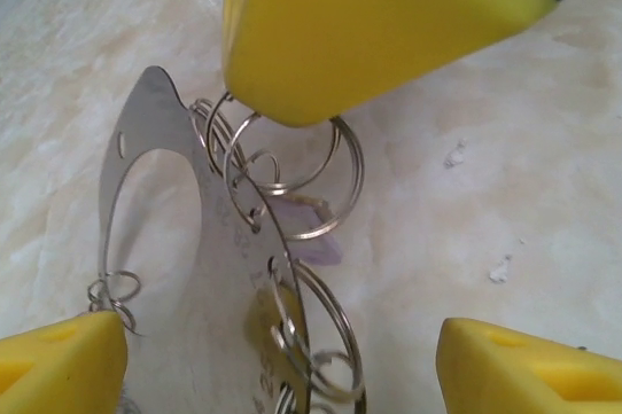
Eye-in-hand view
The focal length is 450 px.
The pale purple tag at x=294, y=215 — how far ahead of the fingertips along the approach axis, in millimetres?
106

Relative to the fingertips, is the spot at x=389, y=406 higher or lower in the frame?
lower

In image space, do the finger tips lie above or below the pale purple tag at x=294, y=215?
below

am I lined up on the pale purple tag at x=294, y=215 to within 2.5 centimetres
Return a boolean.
false

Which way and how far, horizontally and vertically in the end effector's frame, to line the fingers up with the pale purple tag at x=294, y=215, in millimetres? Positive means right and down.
(6, 35)

